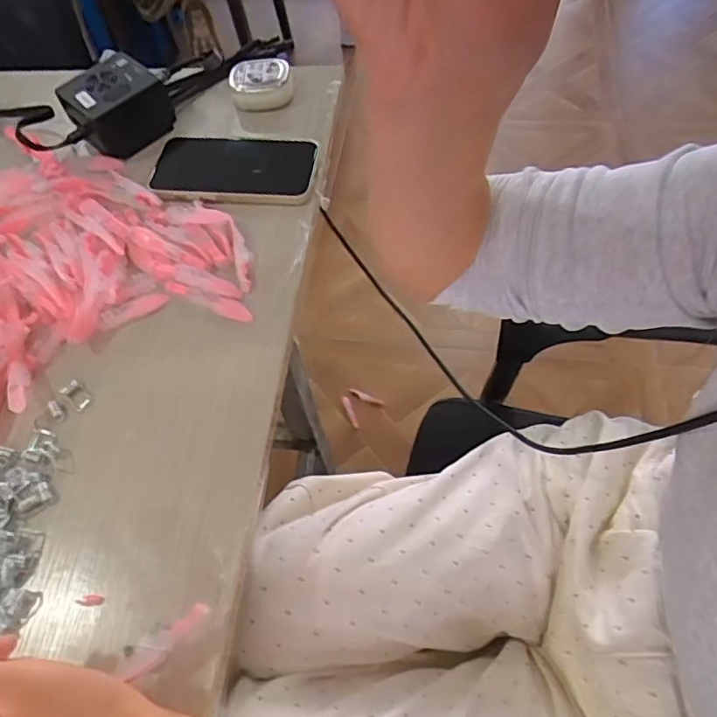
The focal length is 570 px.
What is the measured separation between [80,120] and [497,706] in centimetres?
60.0

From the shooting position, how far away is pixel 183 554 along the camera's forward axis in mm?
342

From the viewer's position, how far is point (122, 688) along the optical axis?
0.896 ft

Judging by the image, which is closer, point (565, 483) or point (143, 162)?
point (565, 483)

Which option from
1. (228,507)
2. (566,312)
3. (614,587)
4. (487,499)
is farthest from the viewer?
(487,499)

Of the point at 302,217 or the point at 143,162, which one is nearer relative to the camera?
the point at 302,217

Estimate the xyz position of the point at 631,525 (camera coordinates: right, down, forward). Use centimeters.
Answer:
(20.7, 12.6, 43.0)

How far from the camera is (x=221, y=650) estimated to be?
0.324m

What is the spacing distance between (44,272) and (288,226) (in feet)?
0.628

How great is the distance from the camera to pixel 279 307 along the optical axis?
0.434 m

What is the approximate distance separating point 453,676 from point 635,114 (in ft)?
5.465

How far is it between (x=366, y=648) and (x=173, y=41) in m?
2.074

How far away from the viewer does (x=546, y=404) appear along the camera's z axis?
3.889 feet

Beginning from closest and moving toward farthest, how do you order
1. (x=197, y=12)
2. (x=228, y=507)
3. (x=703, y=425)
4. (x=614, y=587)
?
(x=703, y=425) → (x=228, y=507) → (x=614, y=587) → (x=197, y=12)

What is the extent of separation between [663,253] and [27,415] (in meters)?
0.405

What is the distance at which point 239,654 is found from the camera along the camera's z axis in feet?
1.244

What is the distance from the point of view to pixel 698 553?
0.904 feet

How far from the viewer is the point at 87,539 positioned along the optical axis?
352 mm

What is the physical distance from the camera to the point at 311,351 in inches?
48.91

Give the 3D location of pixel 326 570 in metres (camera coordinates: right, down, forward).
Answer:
(-0.022, 0.146, 0.390)

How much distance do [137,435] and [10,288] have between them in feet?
0.554

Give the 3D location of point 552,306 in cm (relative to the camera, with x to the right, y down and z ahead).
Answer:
(10.5, -2.8, 30.8)

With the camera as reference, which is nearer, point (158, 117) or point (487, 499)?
point (487, 499)
